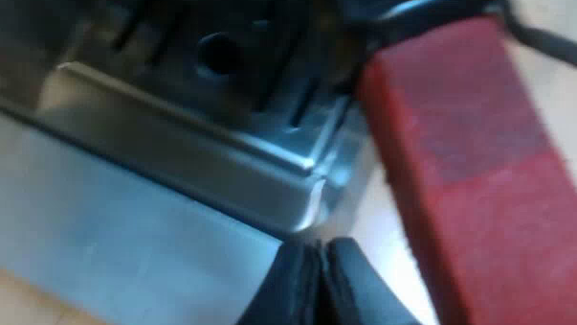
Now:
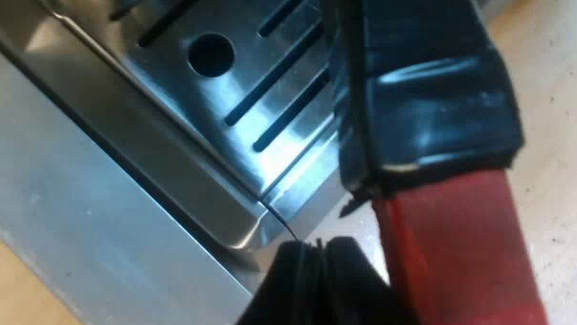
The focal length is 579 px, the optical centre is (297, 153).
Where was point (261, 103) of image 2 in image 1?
[281, 85]
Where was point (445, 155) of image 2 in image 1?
moved
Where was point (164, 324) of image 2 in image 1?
hidden
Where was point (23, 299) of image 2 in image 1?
out of view
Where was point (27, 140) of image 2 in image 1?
[65, 193]
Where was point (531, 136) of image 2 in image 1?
hidden
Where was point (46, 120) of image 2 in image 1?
[78, 168]
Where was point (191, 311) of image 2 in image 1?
hidden
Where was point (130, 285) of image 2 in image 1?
[211, 298]
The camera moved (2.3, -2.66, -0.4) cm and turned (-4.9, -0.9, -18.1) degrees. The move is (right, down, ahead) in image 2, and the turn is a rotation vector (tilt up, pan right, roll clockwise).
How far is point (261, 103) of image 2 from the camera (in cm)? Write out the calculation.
Match in image 1: (281, 85)
Lens distortion: small
Corrected for the turn = (281, 85) rotated by (4.9, 0.9, 18.1) degrees = (320, 35)
Disparity in y = 35 - 103 = -68 px
Pixels from centre = 35 - 153 = -118 px
Depth = (focal length * move down - pixels from centre * move ahead) / disparity = (579 * (-2.66) - (-118) * (-0.4)) / (-68) = (-1540.14 - 47.2) / (-68) = -1587.34 / (-68) = 23.3 cm
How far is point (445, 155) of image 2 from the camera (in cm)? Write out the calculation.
Match in image 1: it moved, so can't triangulate
Depth ~ 8.8 cm
